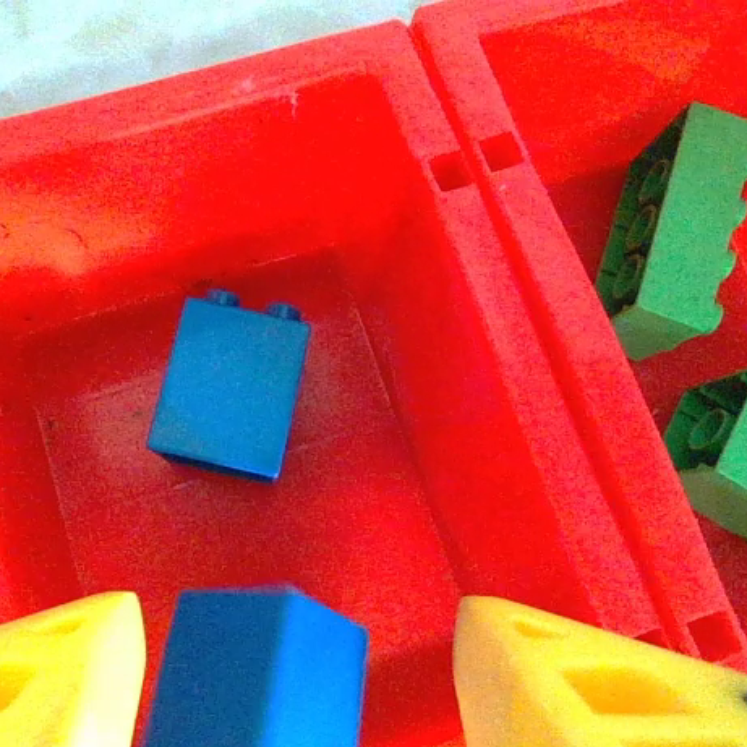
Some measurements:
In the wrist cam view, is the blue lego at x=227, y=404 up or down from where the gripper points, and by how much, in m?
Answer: Looks like 0.004 meters up.
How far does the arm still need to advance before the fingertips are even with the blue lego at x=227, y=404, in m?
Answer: I'd say 0.064 meters.
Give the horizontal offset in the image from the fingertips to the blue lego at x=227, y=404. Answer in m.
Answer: Best guess: 0.017 meters left.
